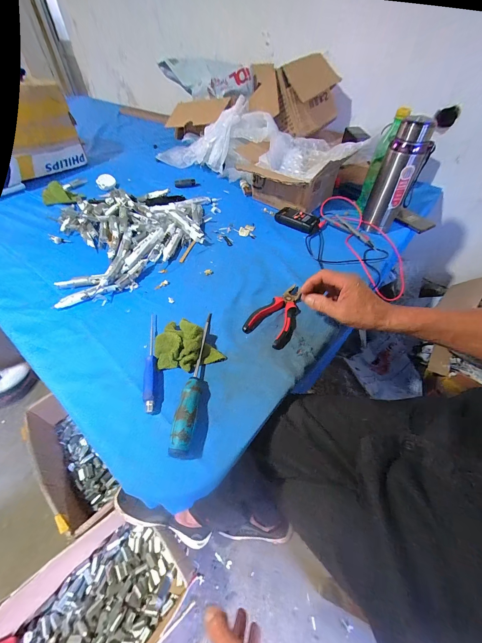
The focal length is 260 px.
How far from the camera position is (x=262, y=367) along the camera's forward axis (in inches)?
16.35

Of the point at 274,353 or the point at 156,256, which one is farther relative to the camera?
the point at 156,256

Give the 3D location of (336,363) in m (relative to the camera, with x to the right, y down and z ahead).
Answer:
(0.395, 0.171, 1.060)

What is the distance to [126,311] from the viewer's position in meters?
0.49

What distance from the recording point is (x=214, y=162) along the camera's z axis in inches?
32.95

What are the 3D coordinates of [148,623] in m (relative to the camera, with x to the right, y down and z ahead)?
(-0.230, 0.752, 0.642)

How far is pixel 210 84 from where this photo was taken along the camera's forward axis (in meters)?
0.94

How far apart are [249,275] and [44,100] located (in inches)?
32.63

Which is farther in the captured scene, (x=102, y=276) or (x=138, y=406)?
(x=102, y=276)

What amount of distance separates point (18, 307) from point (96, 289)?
0.490ft

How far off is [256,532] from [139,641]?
35.3cm

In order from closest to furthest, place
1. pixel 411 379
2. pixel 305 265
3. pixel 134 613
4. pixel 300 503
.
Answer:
pixel 300 503
pixel 305 265
pixel 134 613
pixel 411 379

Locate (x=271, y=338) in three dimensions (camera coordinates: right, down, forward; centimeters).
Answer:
(5.4, 2.9, 45.5)

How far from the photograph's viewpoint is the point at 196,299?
51.5 cm

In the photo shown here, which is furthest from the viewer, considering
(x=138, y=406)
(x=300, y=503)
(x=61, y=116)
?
(x=61, y=116)

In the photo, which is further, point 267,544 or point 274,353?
point 267,544

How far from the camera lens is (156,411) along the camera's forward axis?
1.208 feet

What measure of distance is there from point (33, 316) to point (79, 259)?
18.0cm

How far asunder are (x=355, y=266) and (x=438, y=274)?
0.69 m

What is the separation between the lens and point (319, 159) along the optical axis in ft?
2.36

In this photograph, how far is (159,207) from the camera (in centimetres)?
69.8

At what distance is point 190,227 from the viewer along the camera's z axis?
621 mm

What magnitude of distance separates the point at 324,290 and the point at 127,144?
3.985ft
